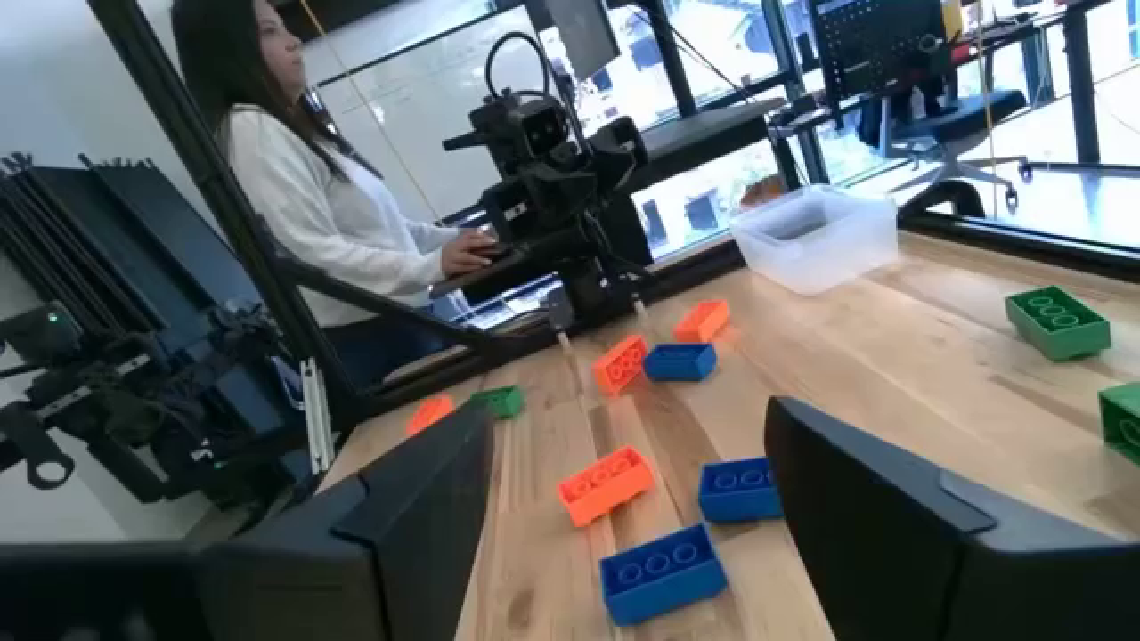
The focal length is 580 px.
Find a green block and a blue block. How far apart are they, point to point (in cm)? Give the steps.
Green block: pixel (1062, 328), depth ≈ 36.3 cm
Blue block: pixel (738, 495), depth ≈ 34.3 cm
Difference in the image plane ≈ 23.4 cm
Depth difference = 36.3 - 34.3 = 2.0 cm
Straight-line distance = √(difference in the image plane² + depth difference²) = √(23.4² + 2.0²) = 23.5 cm
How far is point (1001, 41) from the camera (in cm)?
231.1
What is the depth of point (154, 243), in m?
2.758
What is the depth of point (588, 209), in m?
0.586
